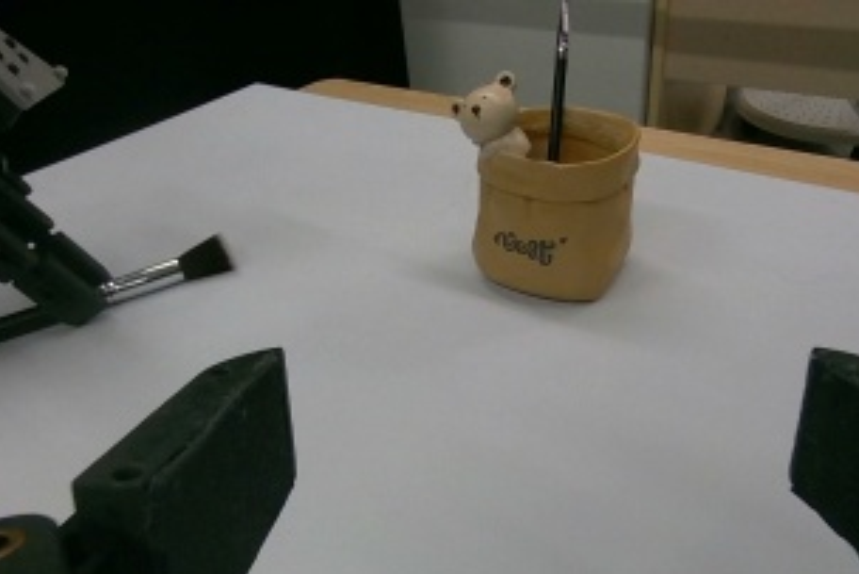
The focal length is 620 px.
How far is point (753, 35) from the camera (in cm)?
129.1
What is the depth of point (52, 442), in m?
0.269
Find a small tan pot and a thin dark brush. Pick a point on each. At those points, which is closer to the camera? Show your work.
Small tan pot: pixel (552, 219), depth ≈ 28.4 cm
Thin dark brush: pixel (204, 261), depth ≈ 36.2 cm
Compare the depths: 28.4 < 36.2
Closer to the camera: small tan pot
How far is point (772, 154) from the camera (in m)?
0.476
